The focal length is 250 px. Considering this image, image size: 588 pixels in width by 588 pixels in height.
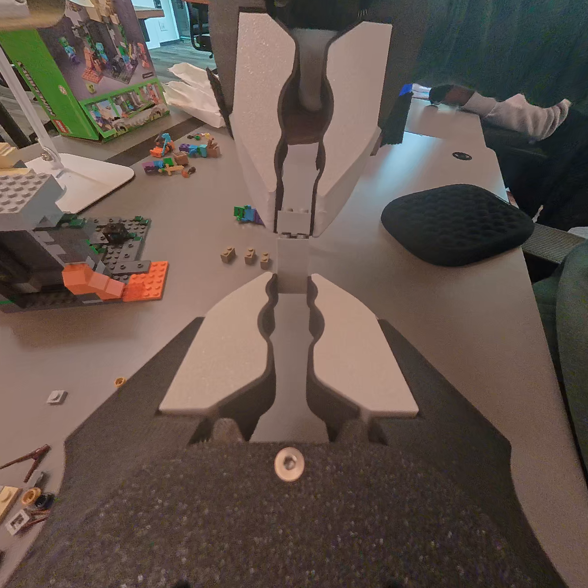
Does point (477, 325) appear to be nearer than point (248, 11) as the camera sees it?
No

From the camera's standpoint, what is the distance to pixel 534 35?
182 mm

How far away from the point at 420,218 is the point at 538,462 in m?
0.247

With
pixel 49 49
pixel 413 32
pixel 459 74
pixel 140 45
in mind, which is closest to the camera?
pixel 413 32

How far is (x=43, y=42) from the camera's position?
334mm

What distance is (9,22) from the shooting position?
0.807ft

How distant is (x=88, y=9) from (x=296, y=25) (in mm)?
495

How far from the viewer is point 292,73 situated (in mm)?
109

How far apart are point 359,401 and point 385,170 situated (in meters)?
0.449

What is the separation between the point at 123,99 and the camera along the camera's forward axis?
0.444m

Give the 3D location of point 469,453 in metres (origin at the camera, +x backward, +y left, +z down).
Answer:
(-0.055, -0.039, 0.036)

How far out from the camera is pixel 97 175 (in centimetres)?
35.8

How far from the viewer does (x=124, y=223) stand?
0.969 feet

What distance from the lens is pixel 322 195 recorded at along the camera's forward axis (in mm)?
114

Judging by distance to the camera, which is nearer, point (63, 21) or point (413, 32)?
point (413, 32)

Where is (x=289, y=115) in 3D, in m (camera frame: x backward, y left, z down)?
(-0.159, 0.003, -0.115)

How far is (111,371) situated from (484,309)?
33.7 centimetres
